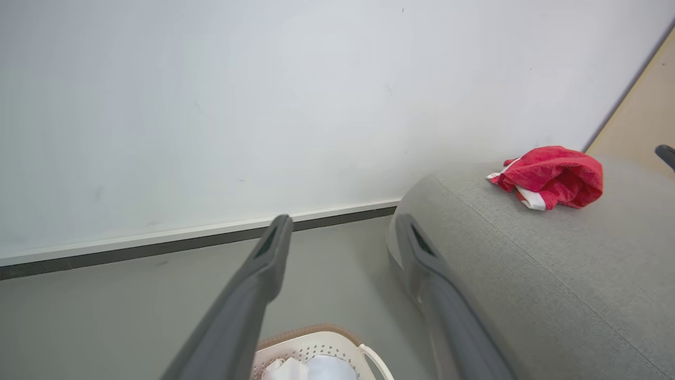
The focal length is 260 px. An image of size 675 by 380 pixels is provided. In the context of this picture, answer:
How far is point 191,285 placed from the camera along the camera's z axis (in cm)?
60.0

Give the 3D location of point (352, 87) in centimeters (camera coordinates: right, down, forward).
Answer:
(3.7, -26.7, 60.2)

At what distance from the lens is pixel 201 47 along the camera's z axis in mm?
441

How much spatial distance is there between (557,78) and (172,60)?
1182mm

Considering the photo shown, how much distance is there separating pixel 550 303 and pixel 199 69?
685 mm

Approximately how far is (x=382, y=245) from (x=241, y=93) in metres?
0.58

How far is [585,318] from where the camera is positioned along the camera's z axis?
0.33m

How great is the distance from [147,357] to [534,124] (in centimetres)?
140.2

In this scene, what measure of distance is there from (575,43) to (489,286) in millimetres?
950

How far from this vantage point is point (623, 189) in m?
0.55

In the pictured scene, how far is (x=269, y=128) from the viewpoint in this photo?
1.901 feet

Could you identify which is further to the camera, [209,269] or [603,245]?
[209,269]

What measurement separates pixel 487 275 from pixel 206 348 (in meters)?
0.47

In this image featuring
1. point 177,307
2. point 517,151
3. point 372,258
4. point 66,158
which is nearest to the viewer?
point 66,158

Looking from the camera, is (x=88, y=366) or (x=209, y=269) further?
(x=209, y=269)

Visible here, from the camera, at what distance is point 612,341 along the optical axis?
304 millimetres

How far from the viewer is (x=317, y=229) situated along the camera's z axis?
2.734 ft

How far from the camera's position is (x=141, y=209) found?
1.853 feet

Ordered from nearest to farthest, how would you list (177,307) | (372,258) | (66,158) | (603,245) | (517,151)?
(603,245) < (66,158) < (177,307) < (372,258) < (517,151)

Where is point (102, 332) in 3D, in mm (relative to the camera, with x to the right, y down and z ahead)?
(-459, 258, 480)

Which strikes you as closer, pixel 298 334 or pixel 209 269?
pixel 298 334

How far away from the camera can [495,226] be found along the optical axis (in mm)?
442

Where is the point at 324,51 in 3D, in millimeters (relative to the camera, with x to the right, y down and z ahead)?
(-27, -311, 530)
